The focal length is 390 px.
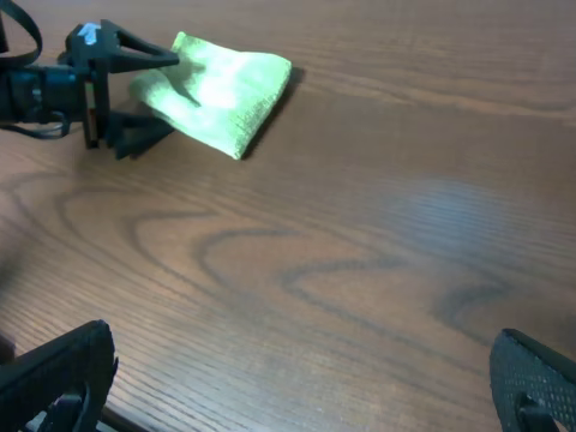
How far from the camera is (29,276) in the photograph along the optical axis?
43.1 centimetres

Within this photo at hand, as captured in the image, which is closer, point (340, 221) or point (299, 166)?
point (340, 221)

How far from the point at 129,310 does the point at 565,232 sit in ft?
1.32

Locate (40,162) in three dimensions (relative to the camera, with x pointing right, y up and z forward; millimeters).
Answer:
(-324, 70, 516)

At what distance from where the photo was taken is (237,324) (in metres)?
0.35

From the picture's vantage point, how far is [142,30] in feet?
1.99

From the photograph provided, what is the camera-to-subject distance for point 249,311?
35.3 centimetres

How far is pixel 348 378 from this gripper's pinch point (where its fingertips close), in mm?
236

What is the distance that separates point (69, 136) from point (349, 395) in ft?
1.57

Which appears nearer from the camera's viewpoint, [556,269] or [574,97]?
[556,269]

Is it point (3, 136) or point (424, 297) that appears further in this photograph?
point (3, 136)

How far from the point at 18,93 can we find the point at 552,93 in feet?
1.70

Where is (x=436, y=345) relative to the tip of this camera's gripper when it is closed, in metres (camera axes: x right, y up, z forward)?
(0.115, -0.067, 0.208)

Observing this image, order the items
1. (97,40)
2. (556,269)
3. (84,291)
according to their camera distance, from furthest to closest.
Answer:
1. (84,291)
2. (97,40)
3. (556,269)

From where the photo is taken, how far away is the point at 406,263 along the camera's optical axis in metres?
0.34

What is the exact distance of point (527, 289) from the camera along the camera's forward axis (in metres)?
0.30

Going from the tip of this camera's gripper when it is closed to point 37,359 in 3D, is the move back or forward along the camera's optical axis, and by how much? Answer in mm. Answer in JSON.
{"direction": "back", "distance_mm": 22}

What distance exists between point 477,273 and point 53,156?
0.52 m

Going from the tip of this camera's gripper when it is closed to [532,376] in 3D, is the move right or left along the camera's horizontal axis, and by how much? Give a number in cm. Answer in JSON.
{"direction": "right", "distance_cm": 4.7}

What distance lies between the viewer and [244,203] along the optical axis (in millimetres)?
409

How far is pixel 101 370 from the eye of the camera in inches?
3.66

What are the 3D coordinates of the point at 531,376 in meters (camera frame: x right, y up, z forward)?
(0.050, -0.033, 0.078)

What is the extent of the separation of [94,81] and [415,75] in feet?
1.11

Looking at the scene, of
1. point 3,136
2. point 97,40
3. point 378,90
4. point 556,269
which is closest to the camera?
point 556,269

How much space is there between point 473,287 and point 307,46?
14.13 inches

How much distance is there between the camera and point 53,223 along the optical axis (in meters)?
0.46

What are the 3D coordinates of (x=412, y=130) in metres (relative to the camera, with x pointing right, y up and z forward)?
(0.130, 0.090, 0.403)
